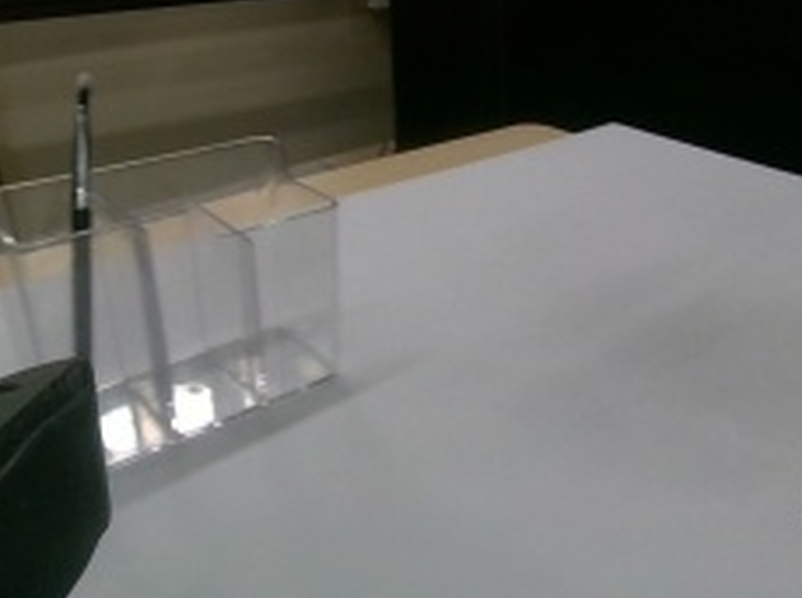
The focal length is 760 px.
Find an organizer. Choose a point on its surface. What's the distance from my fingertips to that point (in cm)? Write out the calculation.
Where the fingertips would meet: at (448, 385), depth ~ 11.4 cm
Organizer: at (204, 250), depth ~ 28.3 cm
Forward = object depth - fingertip depth = 28.3 - 11.4 = 16.9 cm
Right of the fingertips ~ -7.6 cm
Down from the fingertips ~ -3.9 cm
Distance = sqrt(forward**2 + right**2 + down**2) = sqrt(16.9**2 + (-7.6)**2 + (-3.9)**2) = 18.9 cm
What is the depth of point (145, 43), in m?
1.52
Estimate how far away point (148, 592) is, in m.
0.25
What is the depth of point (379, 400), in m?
0.34
